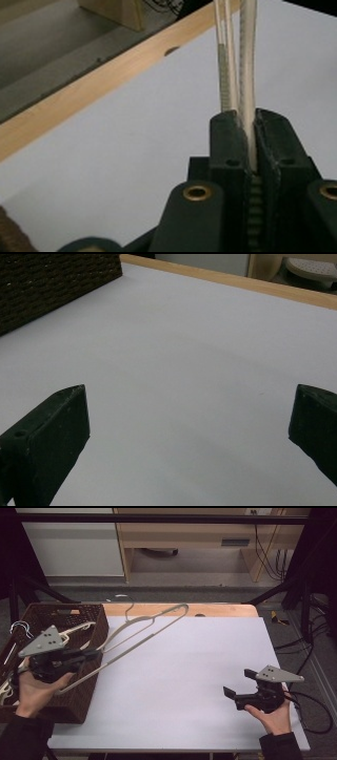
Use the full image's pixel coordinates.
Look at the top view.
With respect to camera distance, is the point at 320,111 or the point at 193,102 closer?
the point at 320,111

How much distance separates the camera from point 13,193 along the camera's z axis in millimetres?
415

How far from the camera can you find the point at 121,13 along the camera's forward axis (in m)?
1.925

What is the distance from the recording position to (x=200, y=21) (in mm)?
691

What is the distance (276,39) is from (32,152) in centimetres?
42.3

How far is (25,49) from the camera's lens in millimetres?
1886

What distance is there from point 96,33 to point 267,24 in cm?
145.8

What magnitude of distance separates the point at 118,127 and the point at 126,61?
187 mm

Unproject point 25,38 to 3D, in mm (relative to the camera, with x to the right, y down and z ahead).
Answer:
(-779, -487, 1980)

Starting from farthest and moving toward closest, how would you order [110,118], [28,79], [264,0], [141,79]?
[28,79] → [264,0] → [141,79] → [110,118]

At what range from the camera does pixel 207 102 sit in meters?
0.482

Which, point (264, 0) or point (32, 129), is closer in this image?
point (32, 129)

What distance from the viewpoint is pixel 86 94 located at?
56.0 cm

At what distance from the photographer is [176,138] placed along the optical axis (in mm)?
440

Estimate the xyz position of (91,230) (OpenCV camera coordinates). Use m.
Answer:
(-0.077, 0.108, 0.363)

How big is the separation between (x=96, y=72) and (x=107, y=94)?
95mm

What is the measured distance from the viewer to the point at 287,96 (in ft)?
1.543

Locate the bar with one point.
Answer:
(248,25)
